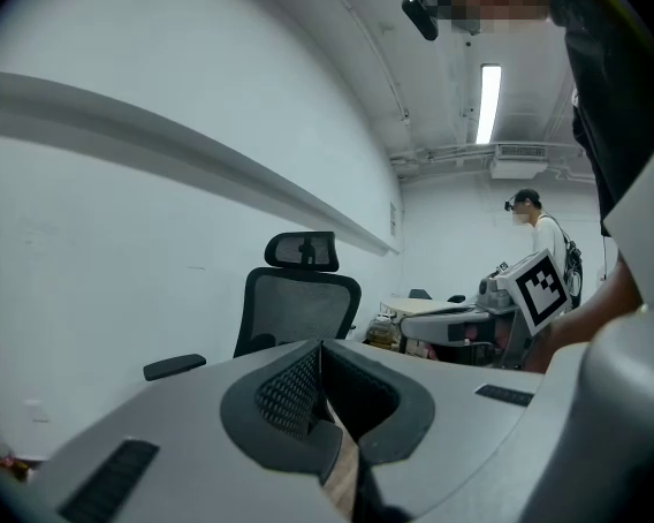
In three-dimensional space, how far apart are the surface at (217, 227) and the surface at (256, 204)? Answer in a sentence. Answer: The distance of the surface at (217, 227) from the surface at (256, 204) is about 250 millimeters.
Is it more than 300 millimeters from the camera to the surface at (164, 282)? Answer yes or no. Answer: yes
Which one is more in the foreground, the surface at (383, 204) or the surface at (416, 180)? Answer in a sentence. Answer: Of the surface at (383, 204) and the surface at (416, 180), the camera is closer to the surface at (383, 204).
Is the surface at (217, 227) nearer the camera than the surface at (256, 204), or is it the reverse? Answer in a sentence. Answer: In this photo, of the surface at (217, 227) and the surface at (256, 204), the one closer to the camera is the surface at (217, 227).
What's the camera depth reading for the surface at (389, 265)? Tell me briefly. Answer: The camera depth at the surface at (389, 265) is 2970 millimeters.
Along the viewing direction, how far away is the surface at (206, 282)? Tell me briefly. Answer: The surface at (206, 282) sits 644 millimeters from the camera.
